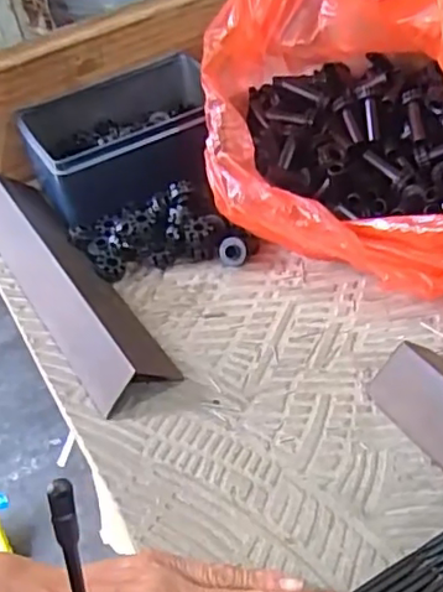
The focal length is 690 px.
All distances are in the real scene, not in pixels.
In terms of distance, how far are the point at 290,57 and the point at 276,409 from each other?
0.848ft

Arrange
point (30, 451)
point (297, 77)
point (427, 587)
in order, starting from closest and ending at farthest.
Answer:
point (427, 587)
point (297, 77)
point (30, 451)

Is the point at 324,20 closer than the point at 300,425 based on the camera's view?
No

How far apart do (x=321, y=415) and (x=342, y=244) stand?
0.359 feet

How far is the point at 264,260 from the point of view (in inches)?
18.19

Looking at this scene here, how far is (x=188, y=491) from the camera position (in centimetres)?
34.3

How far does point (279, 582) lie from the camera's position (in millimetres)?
291

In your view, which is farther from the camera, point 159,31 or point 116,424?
point 159,31

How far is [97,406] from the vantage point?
38.4 centimetres

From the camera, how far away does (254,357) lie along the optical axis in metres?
0.402

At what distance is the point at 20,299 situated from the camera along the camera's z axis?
0.463 metres

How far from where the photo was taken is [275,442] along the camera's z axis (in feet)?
1.175

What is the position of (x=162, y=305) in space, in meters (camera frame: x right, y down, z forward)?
(-0.037, 0.007, 0.444)

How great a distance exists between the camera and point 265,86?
527mm

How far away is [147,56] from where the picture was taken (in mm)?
562

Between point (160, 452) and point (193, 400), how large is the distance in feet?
0.121

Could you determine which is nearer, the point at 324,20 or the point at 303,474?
the point at 303,474

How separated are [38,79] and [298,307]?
269 millimetres

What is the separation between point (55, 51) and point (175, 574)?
0.392 m

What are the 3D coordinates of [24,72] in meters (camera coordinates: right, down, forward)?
(-0.145, -0.163, 0.522)

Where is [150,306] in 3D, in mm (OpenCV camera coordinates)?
(-45, 8, 444)

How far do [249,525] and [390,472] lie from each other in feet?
0.245

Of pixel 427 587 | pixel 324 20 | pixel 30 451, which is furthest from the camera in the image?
pixel 30 451
